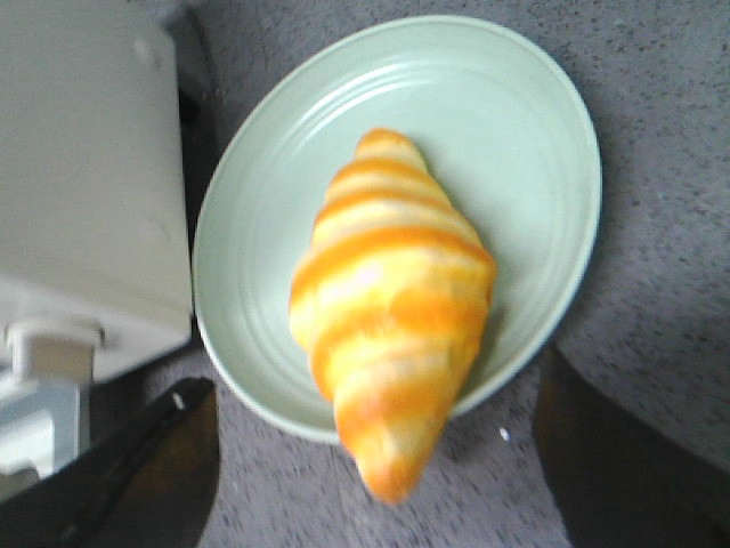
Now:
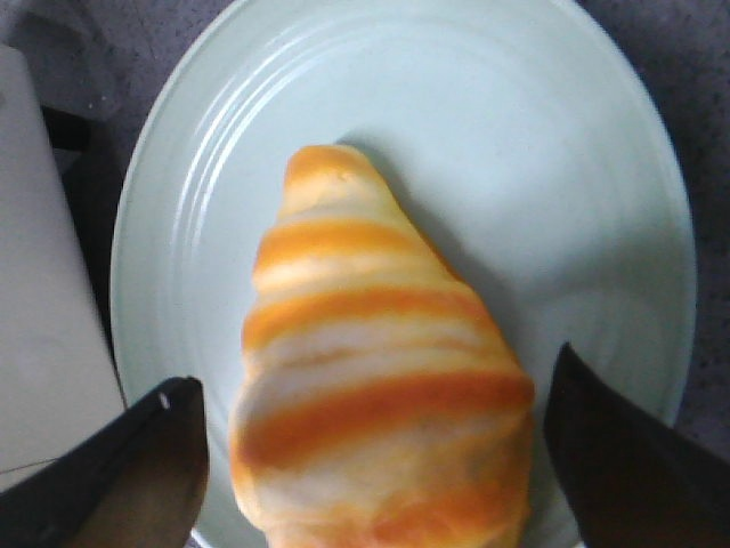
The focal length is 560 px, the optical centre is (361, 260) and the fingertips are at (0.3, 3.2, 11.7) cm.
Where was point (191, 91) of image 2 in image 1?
[300, 87]
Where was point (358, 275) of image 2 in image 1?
[403, 186]
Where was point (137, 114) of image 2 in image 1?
[242, 105]
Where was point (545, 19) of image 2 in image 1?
[540, 78]
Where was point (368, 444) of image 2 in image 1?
[397, 255]
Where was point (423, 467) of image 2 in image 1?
[427, 276]
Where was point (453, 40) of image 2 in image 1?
[483, 87]
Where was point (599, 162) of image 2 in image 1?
[558, 167]
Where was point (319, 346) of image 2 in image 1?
[373, 212]
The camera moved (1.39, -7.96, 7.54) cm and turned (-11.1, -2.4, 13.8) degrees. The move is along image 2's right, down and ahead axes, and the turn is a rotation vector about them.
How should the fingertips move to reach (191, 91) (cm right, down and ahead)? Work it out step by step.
Same point in image 1: (300, 87)
Lens distortion: small
With the camera's turn undone = (300, 87) rotated by (11.1, 2.4, -13.8) degrees = (263, -20)
Shift in y = -20 - 91 = -111 px
Pixels from centre = -20 - 260 = -280 px
Depth = (focal length * move down - pixels from centre * move ahead) / shift = (560 * (-7.96) - (-280) * 7.54) / (-111) = (-4457.6 - (-2111.2)) / (-111) = -2346.4 / (-111) = 21.1 cm
Right of the camera = (x - centre x) * depth / focal length = (191 - 361) * 21.1 / 560 = -6.4 cm
Down from the camera = (y - centre y) * depth / focal length = (91 - 260) * 21.1 / 560 = -6.4 cm
Offset = (right, down, depth) - fingertips = (-6.4, -6.4, 21.1) - (0.3, 3.2, 11.7) = (-6.7, -9.6, 9.4) cm
Between the fingers? no
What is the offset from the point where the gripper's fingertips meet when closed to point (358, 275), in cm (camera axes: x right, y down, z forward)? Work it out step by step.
Same point in image 1: (403, 186)
Lens distortion: small
With the camera's turn undone = (403, 186) rotated by (11.1, 2.4, -13.8) degrees = (396, 60)
Shift in y = 60 - 275 = -215 px
Pixels from centre = 60 - 260 = -200 px
Depth = (focal length * move down - pixels from centre * move ahead) / shift = (560 * (-7.96) - (-200) * 7.54) / (-215) = (-4457.6 - (-1508)) / (-215) = -2949.6 / (-215) = 13.7 cm
Right of the camera = (x - centre x) * depth / focal length = (358 - 361) * 13.7 / 560 = -0.1 cm
Down from the camera = (y - centre y) * depth / focal length = (275 - 260) * 13.7 / 560 = 0.4 cm
Offset = (right, down, depth) - fingertips = (-0.1, 0.4, 13.7) - (0.3, 3.2, 11.7) = (-0.4, -2.8, 2.0) cm
Between the fingers? no
